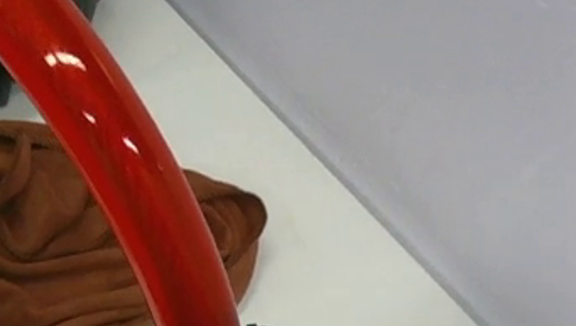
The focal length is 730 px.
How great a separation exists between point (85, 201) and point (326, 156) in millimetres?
280

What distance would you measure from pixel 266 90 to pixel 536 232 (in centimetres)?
31.5

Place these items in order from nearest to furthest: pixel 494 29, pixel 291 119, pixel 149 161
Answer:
pixel 149 161
pixel 494 29
pixel 291 119

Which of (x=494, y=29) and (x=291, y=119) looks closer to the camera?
(x=494, y=29)

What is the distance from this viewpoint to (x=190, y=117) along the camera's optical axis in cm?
70.0

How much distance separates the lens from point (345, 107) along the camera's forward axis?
2.403 ft

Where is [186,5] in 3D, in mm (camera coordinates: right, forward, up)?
(-119, 864, 179)

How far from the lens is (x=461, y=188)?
2.168 ft

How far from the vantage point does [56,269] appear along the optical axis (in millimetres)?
493

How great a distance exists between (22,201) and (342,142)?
0.339m

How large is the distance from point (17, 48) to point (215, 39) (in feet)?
2.492

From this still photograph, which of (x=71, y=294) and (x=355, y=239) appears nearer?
(x=71, y=294)

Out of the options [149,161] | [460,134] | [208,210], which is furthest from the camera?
[460,134]

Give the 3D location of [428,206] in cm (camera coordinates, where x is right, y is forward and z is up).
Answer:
(12.8, 68.9, -4.2)

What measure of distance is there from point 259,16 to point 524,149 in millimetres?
316

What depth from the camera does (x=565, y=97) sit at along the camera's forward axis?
1.906 feet

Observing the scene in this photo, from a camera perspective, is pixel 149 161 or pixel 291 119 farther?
pixel 291 119

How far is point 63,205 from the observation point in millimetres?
525

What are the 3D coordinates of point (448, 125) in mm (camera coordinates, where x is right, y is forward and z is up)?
(137, 657, 30)

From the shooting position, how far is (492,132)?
63.0 centimetres

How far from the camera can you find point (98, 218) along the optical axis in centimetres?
53.7

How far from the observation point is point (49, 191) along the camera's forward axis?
0.527 metres

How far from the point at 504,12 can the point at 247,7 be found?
292mm
